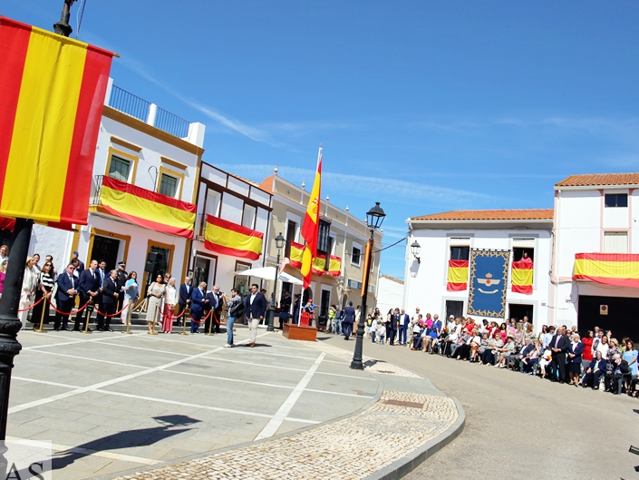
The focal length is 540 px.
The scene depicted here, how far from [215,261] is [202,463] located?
21865mm

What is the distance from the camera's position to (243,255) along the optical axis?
27016 millimetres

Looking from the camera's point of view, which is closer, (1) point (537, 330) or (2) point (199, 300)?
(2) point (199, 300)

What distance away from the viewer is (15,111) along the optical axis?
4331mm

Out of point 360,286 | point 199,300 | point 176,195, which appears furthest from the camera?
point 360,286

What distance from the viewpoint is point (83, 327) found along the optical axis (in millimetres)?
15105

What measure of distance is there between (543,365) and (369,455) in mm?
14063

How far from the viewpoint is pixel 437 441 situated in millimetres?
6708

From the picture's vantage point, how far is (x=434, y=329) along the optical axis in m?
23.6

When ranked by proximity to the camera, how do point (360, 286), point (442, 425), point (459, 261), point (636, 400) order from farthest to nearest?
point (360, 286) → point (459, 261) → point (636, 400) → point (442, 425)

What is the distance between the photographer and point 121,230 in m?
21.4

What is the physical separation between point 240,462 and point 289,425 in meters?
1.85

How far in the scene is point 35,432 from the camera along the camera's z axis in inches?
206

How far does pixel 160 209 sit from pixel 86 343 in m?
10.7

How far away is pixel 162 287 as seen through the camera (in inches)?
658

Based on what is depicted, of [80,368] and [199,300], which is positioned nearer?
[80,368]

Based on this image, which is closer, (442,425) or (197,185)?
(442,425)

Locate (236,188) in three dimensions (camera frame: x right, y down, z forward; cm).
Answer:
(-423, -263, 2759)

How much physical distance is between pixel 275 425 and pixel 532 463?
3.11 m

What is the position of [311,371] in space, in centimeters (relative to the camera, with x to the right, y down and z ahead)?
(-18, 292, 1211)

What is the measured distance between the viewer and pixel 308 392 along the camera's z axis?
932cm

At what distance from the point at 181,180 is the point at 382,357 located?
476 inches

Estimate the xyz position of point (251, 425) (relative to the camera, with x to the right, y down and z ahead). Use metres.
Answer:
(-0.81, 2.22, 6.56)
